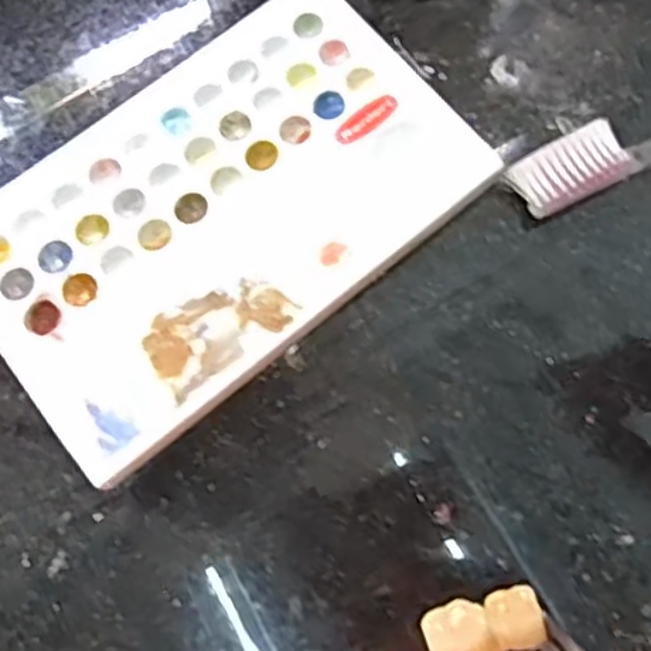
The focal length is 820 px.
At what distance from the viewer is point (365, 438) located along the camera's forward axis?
9.52 inches

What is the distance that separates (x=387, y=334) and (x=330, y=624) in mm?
83

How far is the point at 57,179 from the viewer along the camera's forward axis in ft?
0.824

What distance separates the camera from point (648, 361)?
0.811 feet

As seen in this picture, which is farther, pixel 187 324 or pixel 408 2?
pixel 408 2

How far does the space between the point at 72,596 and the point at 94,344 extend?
0.070 metres

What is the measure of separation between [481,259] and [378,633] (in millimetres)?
113

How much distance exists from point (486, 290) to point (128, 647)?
145 mm

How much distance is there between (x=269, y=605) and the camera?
0.754 feet

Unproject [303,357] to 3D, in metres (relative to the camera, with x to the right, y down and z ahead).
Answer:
(-0.007, 0.009, 0.247)

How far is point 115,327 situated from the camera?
0.783ft

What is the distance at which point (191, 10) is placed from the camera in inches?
10.91

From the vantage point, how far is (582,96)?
0.270 meters

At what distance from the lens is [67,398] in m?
0.233

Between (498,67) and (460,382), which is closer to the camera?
(460,382)

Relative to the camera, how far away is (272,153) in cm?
25.3

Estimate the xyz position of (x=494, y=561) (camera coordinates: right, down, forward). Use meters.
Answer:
(0.047, 0.065, 0.232)

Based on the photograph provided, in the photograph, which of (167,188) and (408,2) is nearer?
(167,188)

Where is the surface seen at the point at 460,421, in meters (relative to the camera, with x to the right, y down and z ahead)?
(0.039, 0.028, 0.243)

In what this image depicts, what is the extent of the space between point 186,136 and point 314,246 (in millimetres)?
55

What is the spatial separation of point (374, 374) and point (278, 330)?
0.032m
